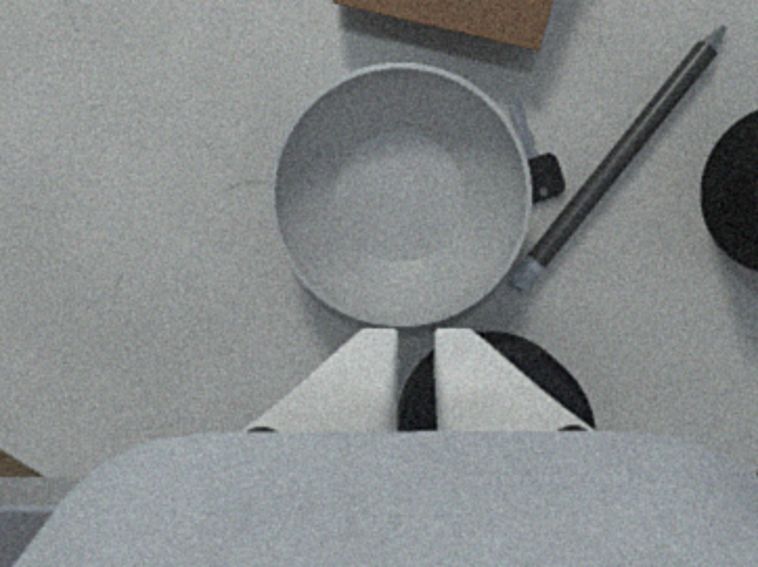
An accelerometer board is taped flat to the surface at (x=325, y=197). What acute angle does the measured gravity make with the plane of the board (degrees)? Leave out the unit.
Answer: 56
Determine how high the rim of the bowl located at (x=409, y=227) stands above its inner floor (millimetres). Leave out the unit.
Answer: 29
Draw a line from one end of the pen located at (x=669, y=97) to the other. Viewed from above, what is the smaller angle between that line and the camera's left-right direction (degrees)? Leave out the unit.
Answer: 52
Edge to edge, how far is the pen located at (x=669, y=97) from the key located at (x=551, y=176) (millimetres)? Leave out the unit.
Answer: 5
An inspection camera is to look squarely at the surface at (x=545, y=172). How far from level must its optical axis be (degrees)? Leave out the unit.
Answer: 90
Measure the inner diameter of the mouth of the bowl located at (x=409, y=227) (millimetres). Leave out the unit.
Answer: 101
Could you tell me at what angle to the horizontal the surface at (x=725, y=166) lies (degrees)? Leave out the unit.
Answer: 90
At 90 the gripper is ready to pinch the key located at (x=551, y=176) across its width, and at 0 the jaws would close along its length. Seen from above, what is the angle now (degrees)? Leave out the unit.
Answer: 71
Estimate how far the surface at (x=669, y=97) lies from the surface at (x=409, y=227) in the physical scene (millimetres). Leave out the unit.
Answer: 126
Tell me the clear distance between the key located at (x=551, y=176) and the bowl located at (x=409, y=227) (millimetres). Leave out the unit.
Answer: 15
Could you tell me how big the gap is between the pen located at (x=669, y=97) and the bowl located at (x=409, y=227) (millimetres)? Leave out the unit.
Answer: 18
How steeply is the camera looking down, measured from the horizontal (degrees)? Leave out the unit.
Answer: 83
